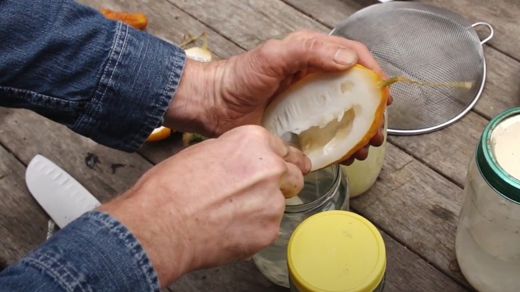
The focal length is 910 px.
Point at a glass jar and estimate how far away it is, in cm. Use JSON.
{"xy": [299, 210], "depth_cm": 77.5}
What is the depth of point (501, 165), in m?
0.713
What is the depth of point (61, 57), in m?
0.791
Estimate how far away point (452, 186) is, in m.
0.893
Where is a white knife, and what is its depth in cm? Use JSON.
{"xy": [57, 191], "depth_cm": 90.6}
